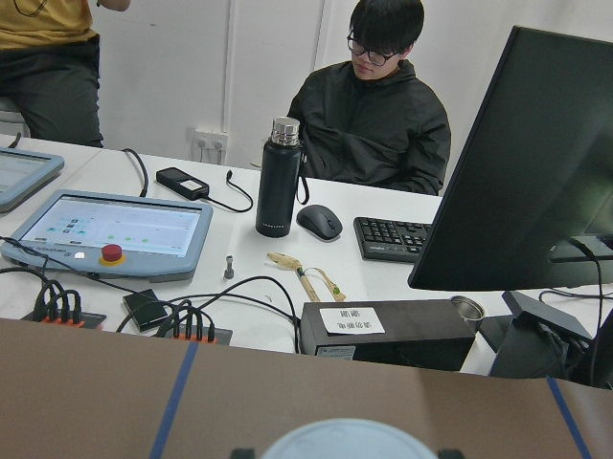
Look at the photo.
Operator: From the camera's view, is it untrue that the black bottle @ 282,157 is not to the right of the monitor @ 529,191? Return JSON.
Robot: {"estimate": "no"}
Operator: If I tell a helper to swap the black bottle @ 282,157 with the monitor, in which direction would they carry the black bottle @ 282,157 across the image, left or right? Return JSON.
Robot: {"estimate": "right"}
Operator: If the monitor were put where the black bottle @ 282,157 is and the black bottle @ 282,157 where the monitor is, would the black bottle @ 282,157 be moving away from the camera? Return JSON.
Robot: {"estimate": "no"}
